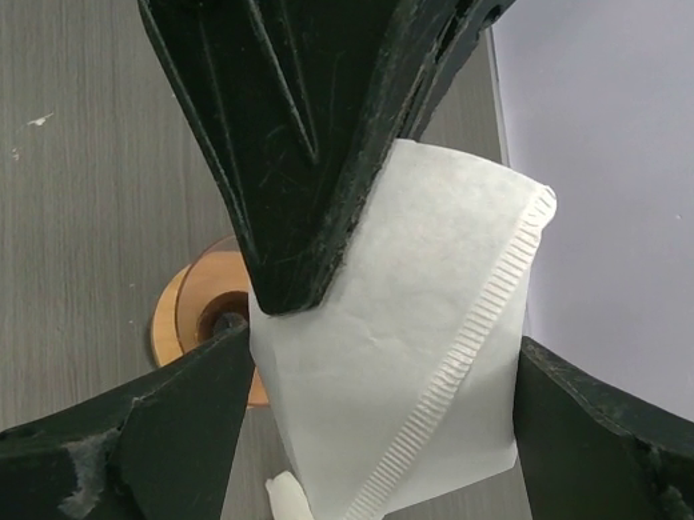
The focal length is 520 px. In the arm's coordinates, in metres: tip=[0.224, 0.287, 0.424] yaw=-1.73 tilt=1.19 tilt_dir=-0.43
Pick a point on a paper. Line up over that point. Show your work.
Paper: pixel (389, 380)
Spot straight below the gripper: (376, 342)
Gap right in the image ~ -0.010 m (measured in the arm's xy plane; from this camera angle, the point appears right of the landing spot)
Gap up in the image ~ -0.012 m
Image right, in the arm's axes = (cos(yaw), sin(yaw)) = (cos(-1.73), sin(-1.73)) = (-0.159, -0.987)
Image up, in the arm's axes = (-sin(yaw), cos(yaw)) = (0.987, -0.159)
Move = gap right * image right + gap up * image up = -0.010 * (-0.159, -0.987) + (-0.012) * (0.987, -0.159) = (-0.010, 0.012) m
Target = tip + move = (0.224, 0.287) + (-0.010, 0.012) = (0.214, 0.299) m
Length of the move = sqrt((-0.010)**2 + 0.012**2) = 0.016 m
Lined up before the move (within 0.02 m)? 0.016 < 0.02, so yes
